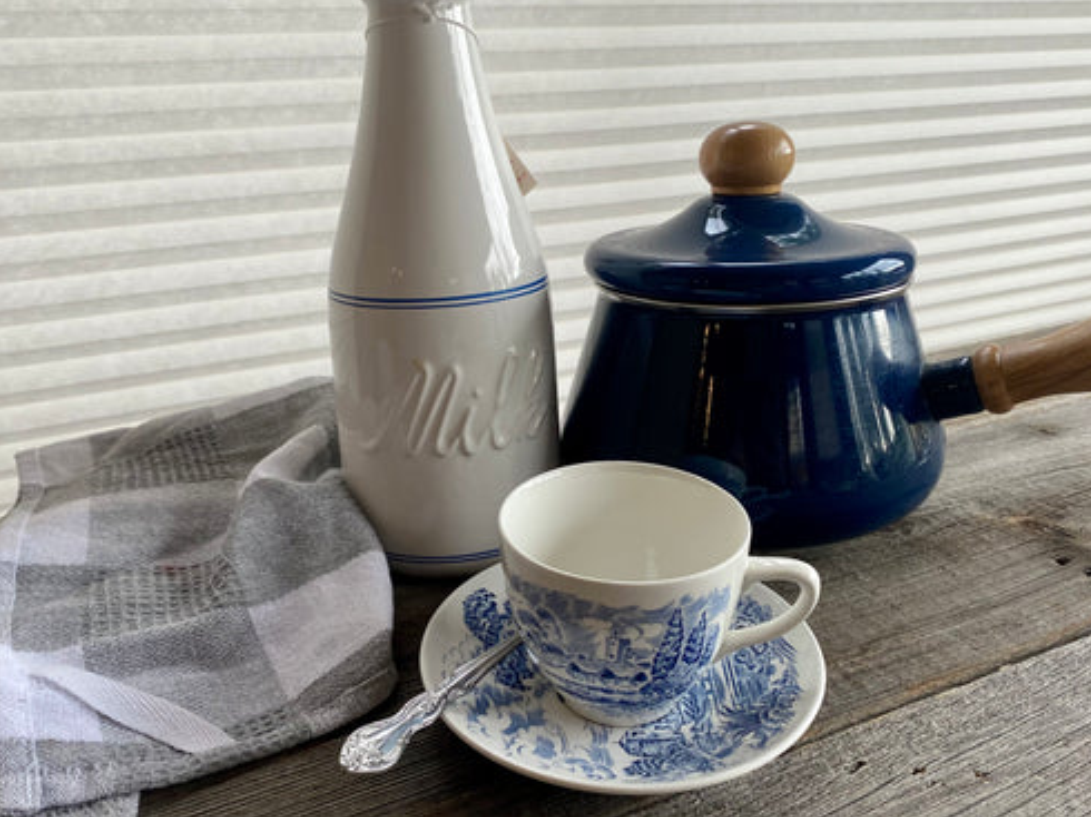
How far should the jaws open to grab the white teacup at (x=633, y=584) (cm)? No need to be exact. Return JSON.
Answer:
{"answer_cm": 10}
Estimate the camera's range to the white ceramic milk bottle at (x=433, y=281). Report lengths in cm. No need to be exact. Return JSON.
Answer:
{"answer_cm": 56}
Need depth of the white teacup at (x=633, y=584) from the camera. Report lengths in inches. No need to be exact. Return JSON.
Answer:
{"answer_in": 17}
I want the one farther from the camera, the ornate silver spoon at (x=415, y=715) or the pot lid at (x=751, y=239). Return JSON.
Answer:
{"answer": "pot lid"}
